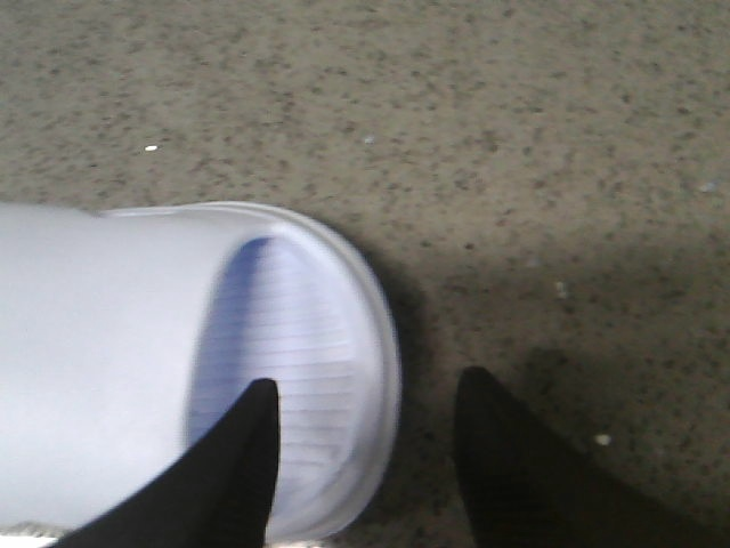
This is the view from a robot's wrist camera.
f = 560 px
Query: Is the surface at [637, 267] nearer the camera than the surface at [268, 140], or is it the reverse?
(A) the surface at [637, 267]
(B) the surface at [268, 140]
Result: (A)
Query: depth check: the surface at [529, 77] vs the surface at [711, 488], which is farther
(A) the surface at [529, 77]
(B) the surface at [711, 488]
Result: (A)
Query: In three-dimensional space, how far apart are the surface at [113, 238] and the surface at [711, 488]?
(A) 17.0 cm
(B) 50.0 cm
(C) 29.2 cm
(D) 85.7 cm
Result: (A)
